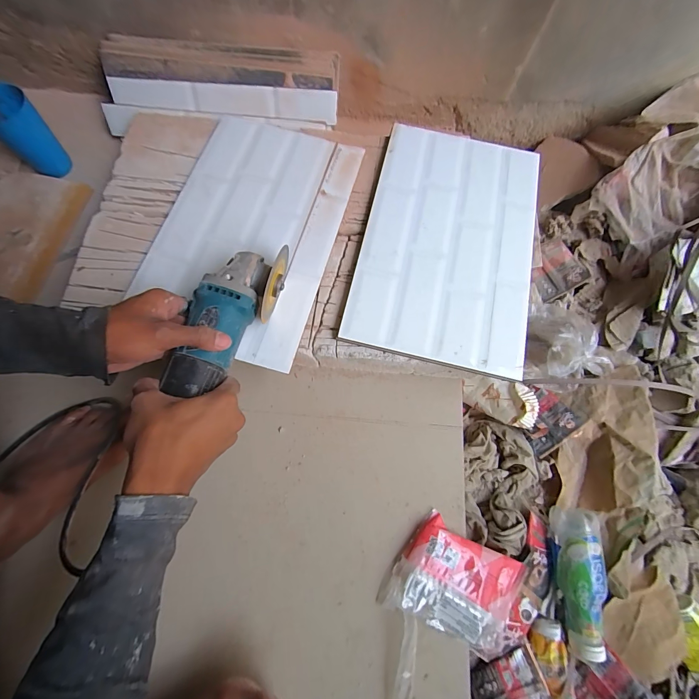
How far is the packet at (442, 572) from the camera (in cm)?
43.4
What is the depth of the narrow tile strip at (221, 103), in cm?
58.5
